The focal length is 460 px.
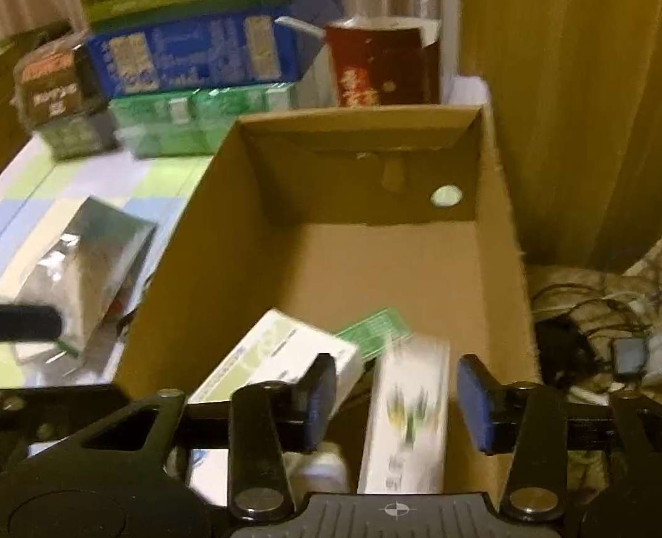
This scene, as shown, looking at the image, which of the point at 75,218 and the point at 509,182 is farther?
the point at 509,182

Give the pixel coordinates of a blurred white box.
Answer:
(407,421)

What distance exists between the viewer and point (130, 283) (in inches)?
17.87

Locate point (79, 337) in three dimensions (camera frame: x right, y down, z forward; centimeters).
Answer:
(-22.8, 6.1, 37.5)

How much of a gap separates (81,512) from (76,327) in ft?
1.24

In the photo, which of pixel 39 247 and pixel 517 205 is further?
pixel 517 205

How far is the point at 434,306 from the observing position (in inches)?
15.18

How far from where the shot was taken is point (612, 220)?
0.77 meters

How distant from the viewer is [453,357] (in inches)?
13.82

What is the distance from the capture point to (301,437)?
0.10 m

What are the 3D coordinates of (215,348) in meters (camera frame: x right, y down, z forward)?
(-0.089, 0.060, 0.347)

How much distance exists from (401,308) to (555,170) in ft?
1.62

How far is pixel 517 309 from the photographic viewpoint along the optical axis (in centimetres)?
23.5

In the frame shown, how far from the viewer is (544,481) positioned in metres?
0.06

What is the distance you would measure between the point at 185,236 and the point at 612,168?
0.70 metres

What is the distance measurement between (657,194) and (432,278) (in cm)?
59.7

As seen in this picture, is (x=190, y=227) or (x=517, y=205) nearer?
(x=190, y=227)

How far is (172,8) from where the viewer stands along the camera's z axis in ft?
1.40

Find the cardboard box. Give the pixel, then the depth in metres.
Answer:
[198,221], 0.324 metres
